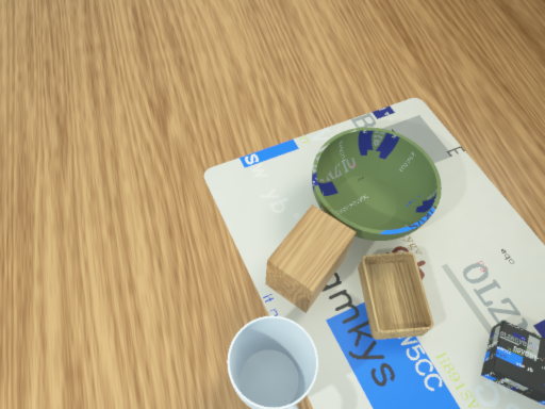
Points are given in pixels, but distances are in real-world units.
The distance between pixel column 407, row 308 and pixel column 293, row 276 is 13.4 cm.
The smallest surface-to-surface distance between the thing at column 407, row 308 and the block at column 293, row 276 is 1.6 cm.
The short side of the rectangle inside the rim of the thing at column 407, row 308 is 5.1 cm.
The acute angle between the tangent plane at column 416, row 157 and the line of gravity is 9 degrees.
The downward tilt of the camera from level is 59 degrees.
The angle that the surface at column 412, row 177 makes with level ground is 53 degrees.
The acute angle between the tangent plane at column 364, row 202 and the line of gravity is 90 degrees.
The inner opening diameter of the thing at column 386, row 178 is 12.8 cm.
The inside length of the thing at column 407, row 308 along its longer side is 7.6 cm.
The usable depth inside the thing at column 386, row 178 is 4.7 cm.
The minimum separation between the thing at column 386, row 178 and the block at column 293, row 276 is 0.7 cm.
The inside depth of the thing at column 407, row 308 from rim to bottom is 2.1 cm.
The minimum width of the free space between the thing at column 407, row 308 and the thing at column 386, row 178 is 1.3 cm.
